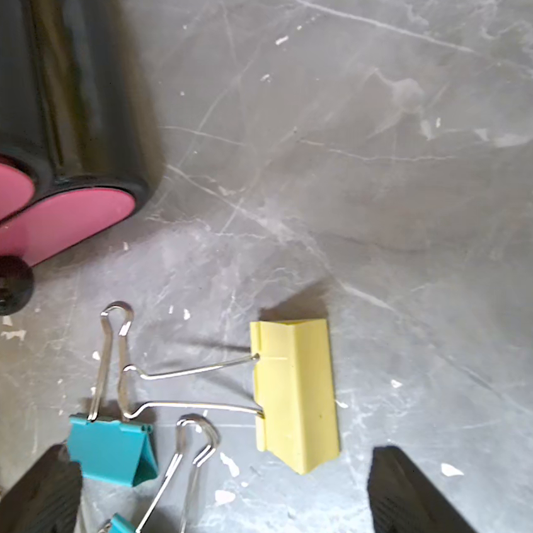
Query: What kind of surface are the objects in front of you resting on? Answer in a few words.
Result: A grey marble-patterned surface
Query: If I drew a straight line from the yellow clip located at [295, 392] to the teal clip located at [109, 448], how long would it be? (in inches)
Result: About 4.1 in.
Query: Can I get the width of the yellow clip located at [295, 392]? (in inches)
Result: About 1.3 in.
Query: which of the yellow clip located at [295, 392] and the teal clip located at [109, 448] does the camera see from farther away
Result: The teal clip.
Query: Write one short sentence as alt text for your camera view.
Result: Colorful binder clips lie near a black and pink object on a grey veined surface.
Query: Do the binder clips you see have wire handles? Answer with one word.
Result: Yes
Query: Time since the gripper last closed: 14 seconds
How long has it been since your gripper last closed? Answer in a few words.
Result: 14 seconds
